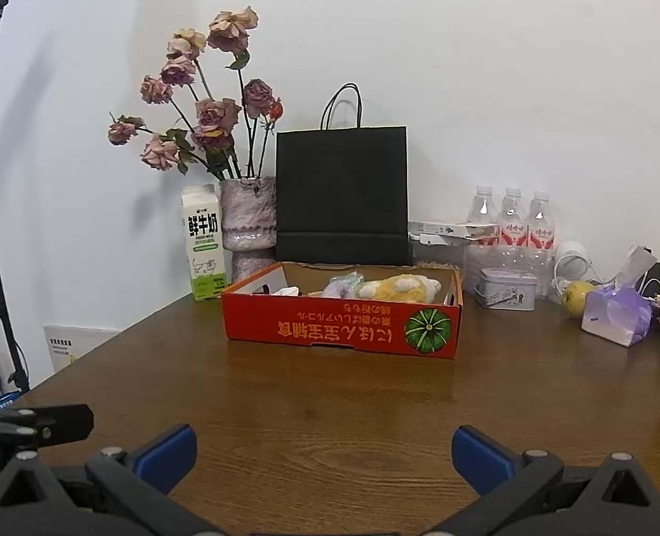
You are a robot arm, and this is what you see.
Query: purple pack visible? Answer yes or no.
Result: yes
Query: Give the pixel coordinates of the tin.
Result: (505, 288)
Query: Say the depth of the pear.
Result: 59.6cm
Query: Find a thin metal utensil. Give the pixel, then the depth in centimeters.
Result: not in the image
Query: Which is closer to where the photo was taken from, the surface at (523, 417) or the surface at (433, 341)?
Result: the surface at (523, 417)
